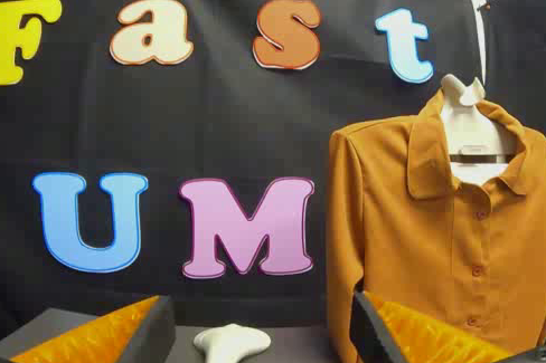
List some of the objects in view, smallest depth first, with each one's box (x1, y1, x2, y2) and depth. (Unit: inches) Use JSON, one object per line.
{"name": "white garment hanger", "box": [440, 74, 517, 185], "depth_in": 18.7}
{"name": "blue letter U", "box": [32, 172, 148, 273], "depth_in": 33.5}
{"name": "purple letter M", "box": [179, 178, 314, 279], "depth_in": 37.5}

